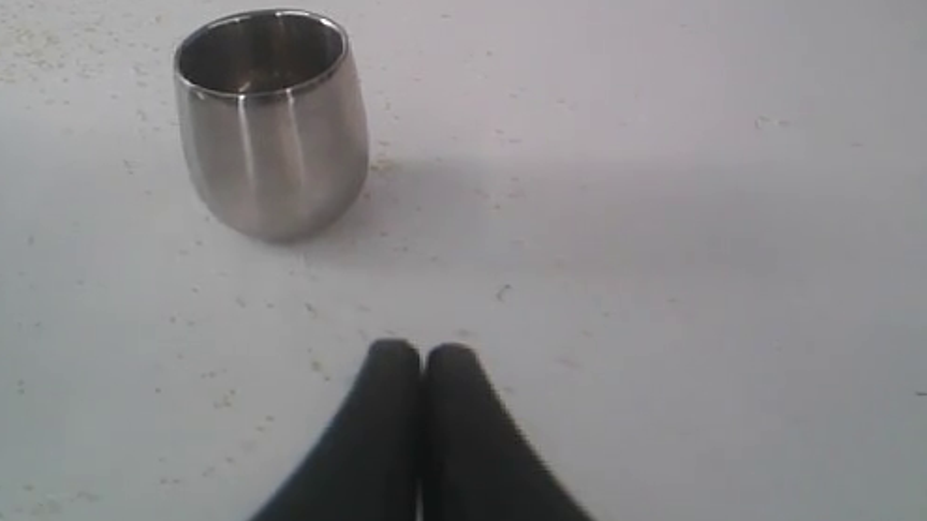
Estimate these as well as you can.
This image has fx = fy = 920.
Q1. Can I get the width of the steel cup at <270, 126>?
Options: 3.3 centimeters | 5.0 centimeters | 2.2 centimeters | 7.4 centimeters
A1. 7.4 centimeters

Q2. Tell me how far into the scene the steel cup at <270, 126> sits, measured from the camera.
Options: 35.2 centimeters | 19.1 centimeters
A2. 35.2 centimeters

